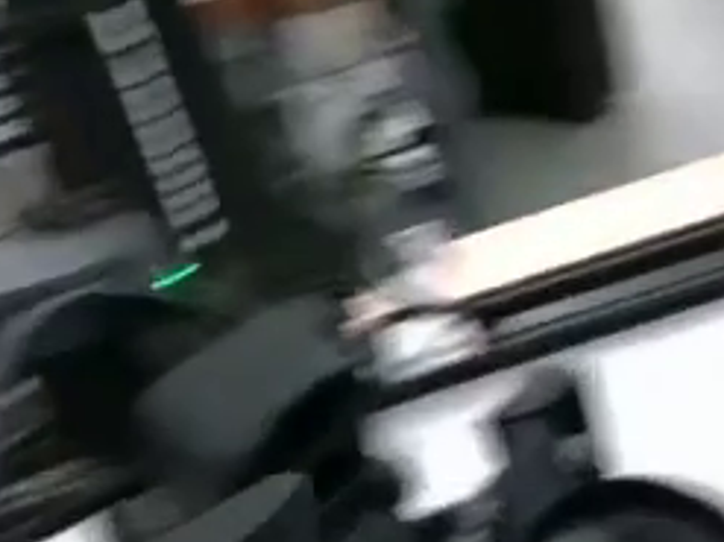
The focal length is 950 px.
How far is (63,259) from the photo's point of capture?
0.30 meters

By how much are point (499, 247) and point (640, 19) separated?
2670mm

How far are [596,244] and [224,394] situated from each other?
1.690ft

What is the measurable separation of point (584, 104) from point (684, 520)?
2.58 metres

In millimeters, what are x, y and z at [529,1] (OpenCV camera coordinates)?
(442, -697, 2511)

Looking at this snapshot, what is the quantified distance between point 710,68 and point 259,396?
108.90 inches

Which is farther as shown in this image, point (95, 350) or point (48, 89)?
point (48, 89)

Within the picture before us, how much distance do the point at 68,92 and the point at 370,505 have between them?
0.580ft

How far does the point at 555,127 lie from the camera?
104.48 inches

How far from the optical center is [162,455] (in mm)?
238

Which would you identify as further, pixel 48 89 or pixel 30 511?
pixel 30 511

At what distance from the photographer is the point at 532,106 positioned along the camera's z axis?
268.8 centimetres

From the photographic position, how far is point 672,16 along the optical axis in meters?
3.11

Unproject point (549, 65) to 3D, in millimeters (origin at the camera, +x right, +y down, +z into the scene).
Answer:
(513, -552, 2585)

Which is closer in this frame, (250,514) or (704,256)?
(250,514)

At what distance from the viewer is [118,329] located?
0.28m

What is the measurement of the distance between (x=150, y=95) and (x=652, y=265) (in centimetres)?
43.0

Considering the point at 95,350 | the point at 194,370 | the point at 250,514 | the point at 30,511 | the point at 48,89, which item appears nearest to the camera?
the point at 250,514

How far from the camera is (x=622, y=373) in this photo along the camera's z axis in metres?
0.59

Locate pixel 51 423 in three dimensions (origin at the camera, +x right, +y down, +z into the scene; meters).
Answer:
(-0.082, 0.042, 0.275)

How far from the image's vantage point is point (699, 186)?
0.74m

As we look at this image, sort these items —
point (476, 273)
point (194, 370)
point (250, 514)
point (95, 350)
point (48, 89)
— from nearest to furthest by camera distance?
1. point (250, 514)
2. point (194, 370)
3. point (95, 350)
4. point (48, 89)
5. point (476, 273)

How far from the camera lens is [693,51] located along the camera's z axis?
2.84 meters
